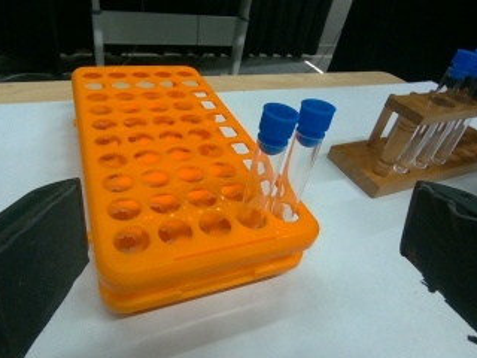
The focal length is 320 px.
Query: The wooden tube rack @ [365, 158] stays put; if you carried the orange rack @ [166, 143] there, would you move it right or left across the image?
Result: right
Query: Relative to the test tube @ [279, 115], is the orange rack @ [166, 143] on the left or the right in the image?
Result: left
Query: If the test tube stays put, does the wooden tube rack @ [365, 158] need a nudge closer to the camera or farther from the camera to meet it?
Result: closer
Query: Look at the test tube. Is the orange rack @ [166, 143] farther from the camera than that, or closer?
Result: farther
